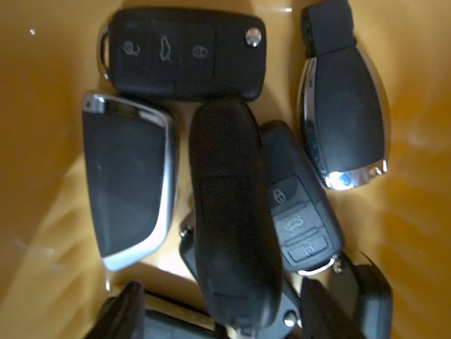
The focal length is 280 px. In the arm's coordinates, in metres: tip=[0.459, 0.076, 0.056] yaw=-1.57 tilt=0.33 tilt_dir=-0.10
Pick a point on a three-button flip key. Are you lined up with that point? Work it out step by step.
Three-button flip key: at (184, 52)
Going straight down, the gripper lands at: (217, 293)
Offset right in the image ≈ -0.012 m
Offset up in the image ≈ 0.079 m
Image right, in the arm's axes = (cos(yaw), sin(yaw)) = (cos(-1.57), sin(-1.57)) = (0.001, -1.000)
Image up, in the arm's axes = (-sin(yaw), cos(yaw)) = (1.000, 0.001)
Move = offset right × image right + offset up × image up = -0.012 × (0.001, -1.000) + 0.079 × (1.000, 0.001) = (0.079, 0.012) m
Target = tip + move = (0.459, 0.076) + (0.079, 0.012) = (0.538, 0.088) m
Distance to move = √(0.079² + 0.012²) = 0.080 m
Lined up (within 0.02 m)? 0.080 ≥ 0.02, so no
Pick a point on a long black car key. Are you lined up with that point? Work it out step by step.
Long black car key: at (234, 207)
Going straight down, the gripper lands at: (217, 293)
Offset right in the image ≈ 0.006 m
Offset up in the image ≈ 0.027 m
Image right, in the arm's axes = (cos(yaw), sin(yaw)) = (cos(-1.57), sin(-1.57)) = (0.001, -1.000)
Image up, in the arm's axes = (-sin(yaw), cos(yaw)) = (1.000, 0.001)
Move = offset right × image right + offset up × image up = 0.006 × (0.001, -1.000) + 0.027 × (1.000, 0.001) = (0.027, -0.006) m
Target = tip + move = (0.459, 0.076) + (0.027, -0.006) = (0.486, 0.070) m
Distance to move = √(0.027² + (-0.006)²) = 0.028 m
Lined up (within 0.02 m)? 0.028 ≥ 0.02, so no
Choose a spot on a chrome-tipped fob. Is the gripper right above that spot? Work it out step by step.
Chrome-tipped fob: at (342, 109)
Going straight down, the gripper lands at: (217, 293)
Offset right in the image ≈ 0.054 m
Offset up in the image ≈ 0.057 m
Image right, in the arm's axes = (cos(yaw), sin(yaw)) = (cos(-1.57), sin(-1.57)) = (0.001, -1.000)
Image up, in the arm's axes = (-sin(yaw), cos(yaw)) = (1.000, 0.001)
Move = offset right × image right + offset up × image up = 0.054 × (0.001, -1.000) + 0.057 × (1.000, 0.001) = (0.057, -0.054) m
Target = tip + move = (0.459, 0.076) + (0.057, -0.054) = (0.516, 0.022) m
Distance to move = √(0.057² + (-0.054)²) = 0.079 m
Lined up (within 0.02 m)? 0.079 ≥ 0.02, so no
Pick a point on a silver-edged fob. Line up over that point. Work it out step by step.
Silver-edged fob: at (129, 182)
Going straight down, the gripper lands at: (217, 293)
Offset right in the image ≈ -0.037 m
Offset up in the image ≈ 0.029 m
Image right, in the arm's axes = (cos(yaw), sin(yaw)) = (cos(-1.57), sin(-1.57)) = (0.001, -1.000)
Image up, in the arm's axes = (-sin(yaw), cos(yaw)) = (1.000, 0.001)
Move = offset right × image right + offset up × image up = -0.037 × (0.001, -1.000) + 0.029 × (1.000, 0.001) = (0.029, 0.037) m
Target = tip + move = (0.459, 0.076) + (0.029, 0.037) = (0.488, 0.113) m
Distance to move = √(0.029² + 0.037²) = 0.047 m
Lined up to begin with (within 0.02 m)? 0.047 ≥ 0.02, so no
